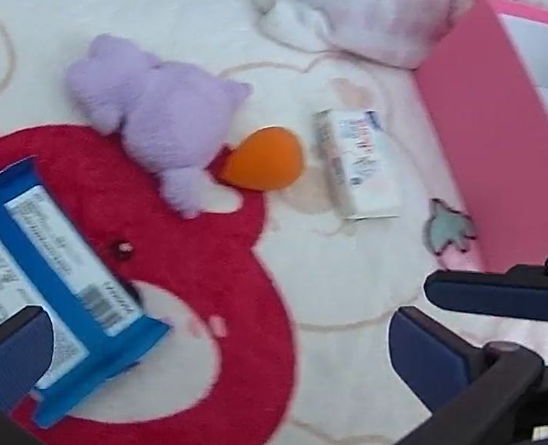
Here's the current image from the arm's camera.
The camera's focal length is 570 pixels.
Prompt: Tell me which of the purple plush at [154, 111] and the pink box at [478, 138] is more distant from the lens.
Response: The pink box.

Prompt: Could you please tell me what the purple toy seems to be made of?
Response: Soft, fuzzy plush fabric

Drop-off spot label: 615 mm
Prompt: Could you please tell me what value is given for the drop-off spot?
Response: The drop-off spot is given as 615 mm.

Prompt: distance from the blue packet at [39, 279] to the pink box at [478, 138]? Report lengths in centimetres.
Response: 33.2cm.

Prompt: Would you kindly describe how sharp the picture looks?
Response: Slightly blurry and soft

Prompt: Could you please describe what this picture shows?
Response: A purple plush toy, a small orange object, a little white box and a blue packet lie on a red and cream patterned fabric, with part of a pink box at the right and dark gripper fingers at the edges.

